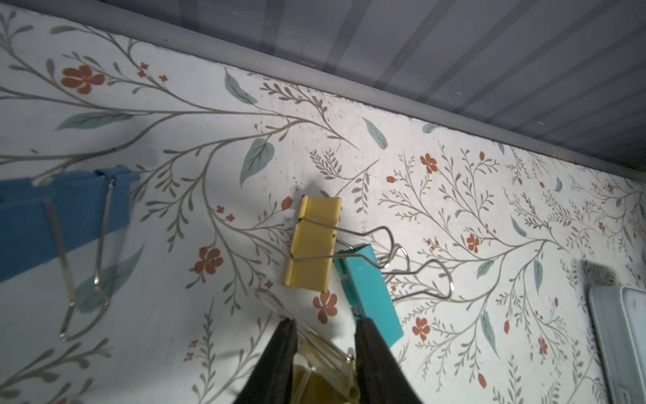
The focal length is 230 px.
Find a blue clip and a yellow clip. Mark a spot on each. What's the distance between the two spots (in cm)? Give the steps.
Blue clip: pixel (362, 278), depth ≈ 12.0 cm
Yellow clip: pixel (315, 239), depth ≈ 12.9 cm
Gap in the image plane ≈ 3.1 cm
Depth gap = 12.9 - 12.0 = 0.9 cm
Distance = sqrt(gap in the image plane^2 + depth gap^2) = sqrt(3.1^2 + 0.9^2) = 3.2 cm
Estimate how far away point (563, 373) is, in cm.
20.1
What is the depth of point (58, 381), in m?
0.09
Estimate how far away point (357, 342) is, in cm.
9.7
